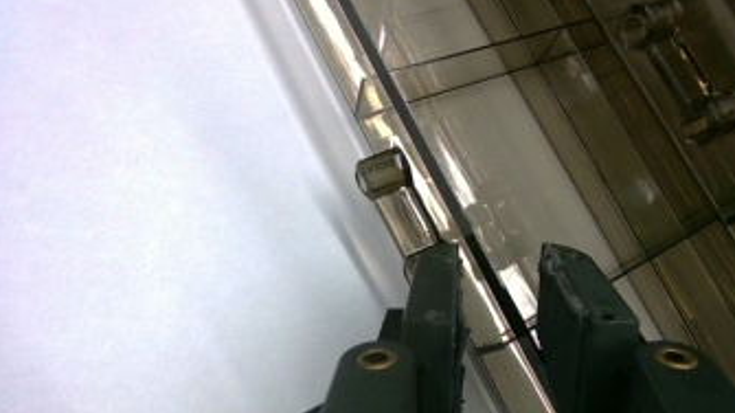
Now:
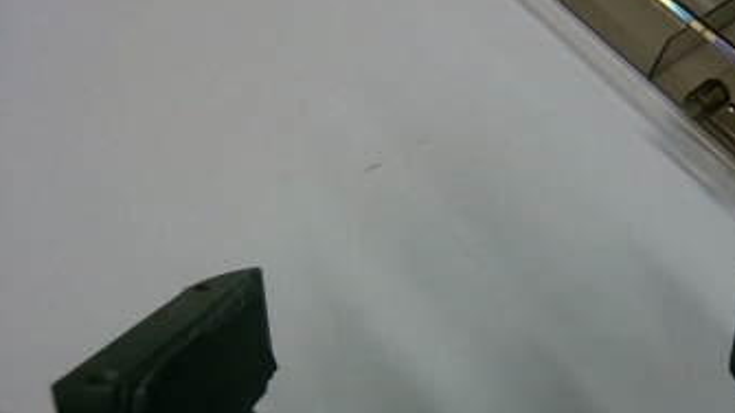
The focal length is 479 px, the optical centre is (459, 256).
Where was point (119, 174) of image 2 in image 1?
out of view
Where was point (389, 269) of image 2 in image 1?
out of view
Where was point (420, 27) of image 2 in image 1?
out of view
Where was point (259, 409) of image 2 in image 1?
out of view
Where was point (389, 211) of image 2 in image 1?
out of view
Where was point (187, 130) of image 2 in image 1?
out of view
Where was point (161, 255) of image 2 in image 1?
out of view
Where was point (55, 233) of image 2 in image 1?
out of view
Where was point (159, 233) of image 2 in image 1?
out of view
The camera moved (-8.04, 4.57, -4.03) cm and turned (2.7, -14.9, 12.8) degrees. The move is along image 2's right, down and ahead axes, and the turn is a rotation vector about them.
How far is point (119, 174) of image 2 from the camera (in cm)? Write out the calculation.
In image 1: out of view, so can't triangulate
Depth: about 15.2 cm
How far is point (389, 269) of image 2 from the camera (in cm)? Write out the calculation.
In image 1: out of view, so can't triangulate
Depth: about 14.4 cm
